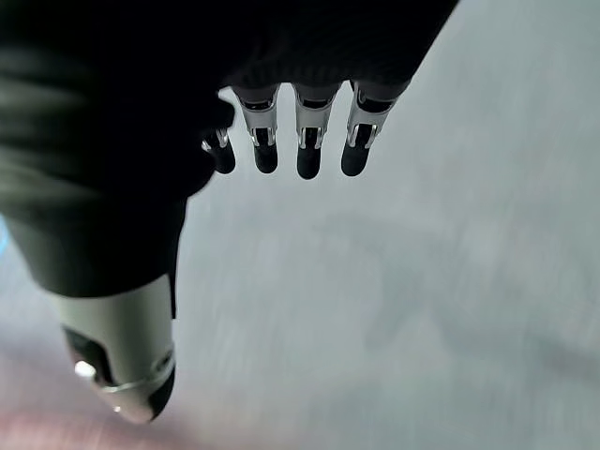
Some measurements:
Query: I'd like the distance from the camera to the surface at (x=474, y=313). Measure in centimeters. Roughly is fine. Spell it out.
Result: Thirty-one centimetres.
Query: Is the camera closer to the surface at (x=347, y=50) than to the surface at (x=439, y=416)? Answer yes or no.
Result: Yes.
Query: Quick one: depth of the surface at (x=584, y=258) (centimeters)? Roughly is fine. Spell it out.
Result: Thirty-four centimetres.
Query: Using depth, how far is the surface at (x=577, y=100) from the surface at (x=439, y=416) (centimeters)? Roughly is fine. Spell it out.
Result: Thirty-six centimetres.
